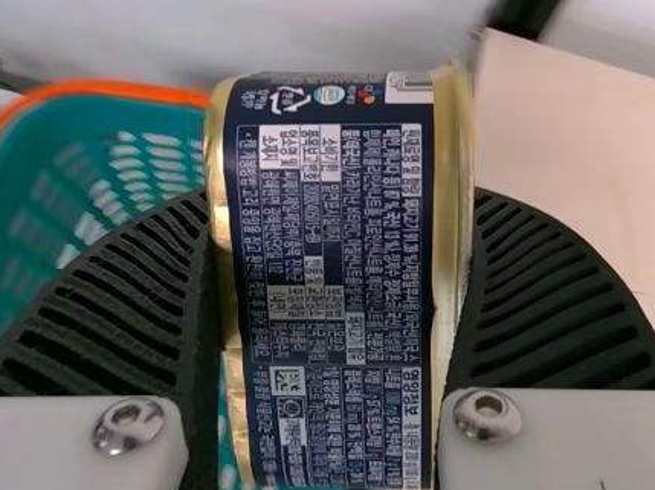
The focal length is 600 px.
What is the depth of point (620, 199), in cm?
39.9
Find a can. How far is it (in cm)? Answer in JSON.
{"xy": [338, 176], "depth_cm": 10.8}
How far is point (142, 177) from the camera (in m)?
0.507
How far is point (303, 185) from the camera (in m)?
0.108
